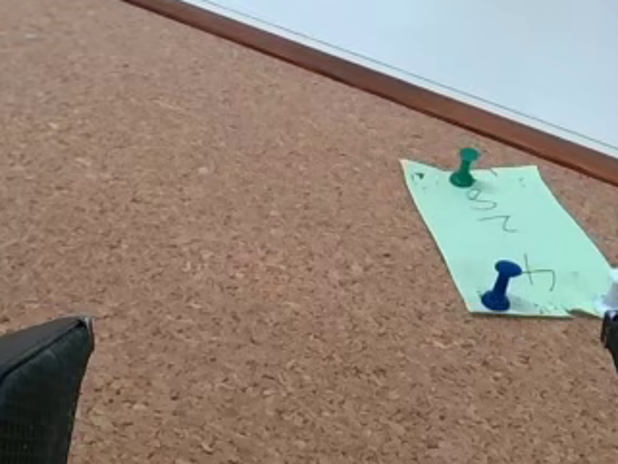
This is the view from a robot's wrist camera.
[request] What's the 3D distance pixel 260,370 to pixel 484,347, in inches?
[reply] 2.4
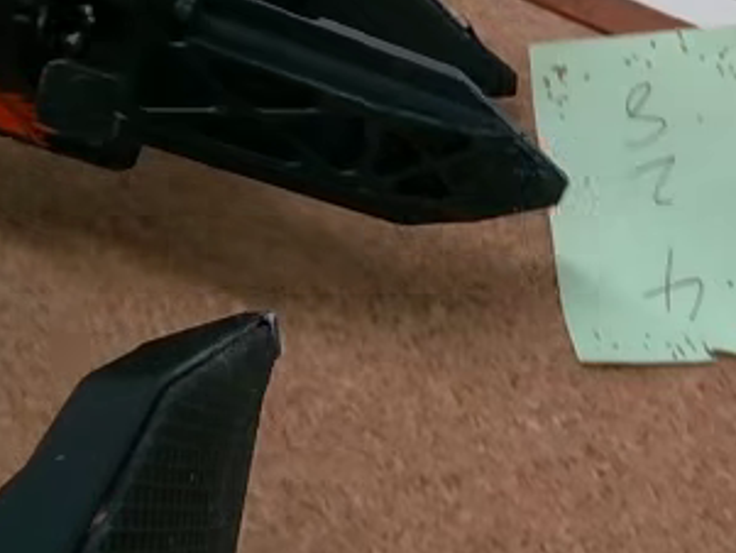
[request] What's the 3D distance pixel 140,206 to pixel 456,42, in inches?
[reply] 3.1
